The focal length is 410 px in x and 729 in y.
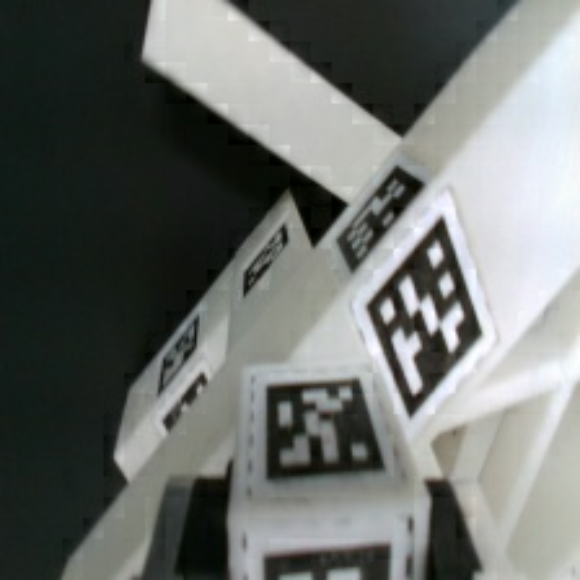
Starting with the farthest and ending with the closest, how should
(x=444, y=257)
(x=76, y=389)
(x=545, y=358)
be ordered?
(x=76, y=389)
(x=545, y=358)
(x=444, y=257)

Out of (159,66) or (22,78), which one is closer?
(159,66)

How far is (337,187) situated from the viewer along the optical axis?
15.8 centimetres

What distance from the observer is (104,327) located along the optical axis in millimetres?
188

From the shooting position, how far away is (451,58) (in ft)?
0.598

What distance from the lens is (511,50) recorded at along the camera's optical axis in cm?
10.5

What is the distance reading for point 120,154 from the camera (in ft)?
0.580

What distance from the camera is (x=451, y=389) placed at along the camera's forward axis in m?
0.108

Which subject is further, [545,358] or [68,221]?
[68,221]

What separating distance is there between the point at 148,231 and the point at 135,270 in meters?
0.012

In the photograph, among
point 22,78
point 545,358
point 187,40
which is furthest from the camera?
point 22,78

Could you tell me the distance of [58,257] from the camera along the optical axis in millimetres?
182

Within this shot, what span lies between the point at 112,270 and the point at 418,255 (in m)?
0.139

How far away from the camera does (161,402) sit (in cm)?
16.2

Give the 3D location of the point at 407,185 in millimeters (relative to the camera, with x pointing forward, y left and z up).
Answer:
(108, -30, 15)

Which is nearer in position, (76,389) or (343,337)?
(343,337)

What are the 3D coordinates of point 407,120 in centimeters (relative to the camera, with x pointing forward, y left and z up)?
(18.5, -5.1, 4.2)

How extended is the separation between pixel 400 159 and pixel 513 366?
5.0 cm

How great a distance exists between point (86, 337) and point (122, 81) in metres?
0.068

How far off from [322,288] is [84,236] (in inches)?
4.89

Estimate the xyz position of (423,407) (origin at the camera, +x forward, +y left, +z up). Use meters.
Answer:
(0.108, -0.034, -0.018)

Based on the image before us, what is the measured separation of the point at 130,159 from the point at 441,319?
135 mm

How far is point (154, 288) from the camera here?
187 mm
